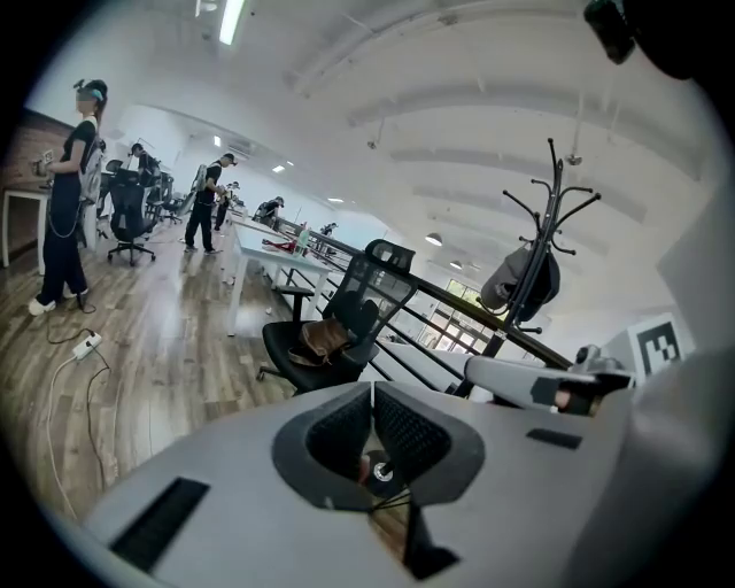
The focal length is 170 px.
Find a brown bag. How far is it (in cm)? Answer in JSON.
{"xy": [325, 338], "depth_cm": 93.3}
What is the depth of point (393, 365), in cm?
123.9
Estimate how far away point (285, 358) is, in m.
0.722
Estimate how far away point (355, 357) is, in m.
0.652
